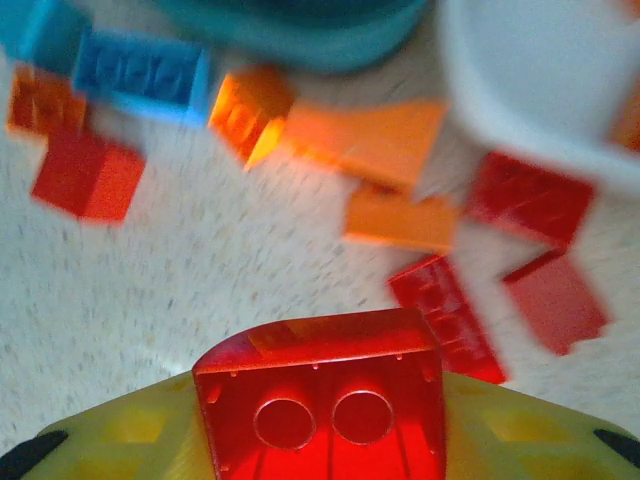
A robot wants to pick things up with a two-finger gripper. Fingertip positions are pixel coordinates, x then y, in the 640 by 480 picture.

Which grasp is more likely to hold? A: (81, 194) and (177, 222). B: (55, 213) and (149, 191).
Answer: B

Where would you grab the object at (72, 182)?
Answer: [[62, 235], [144, 123]]

